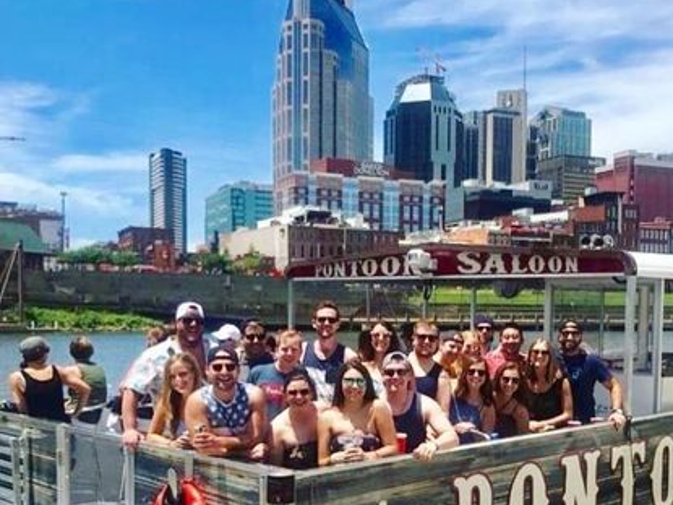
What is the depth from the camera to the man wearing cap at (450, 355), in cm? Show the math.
Edge pixels: (453, 331), (451, 379)
Actual span across the view ≈ 34.3 cm
Span in the image = √((453 − 451)² + (379 − 331)²) = 48 px
Focal length ≈ 830 px
Depth = focal length × actual span / span in the image = 830 × 34.3 / 48 = 593.1 cm
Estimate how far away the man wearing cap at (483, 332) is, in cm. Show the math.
Edge pixels: (484, 315), (484, 354)
Actual span across the view ≈ 33.0 cm
Span in the image = 354 − 315 = 39 px
Depth = focal length × actual span / span in the image = 830 × 33.0 / 39 = 702.3 cm
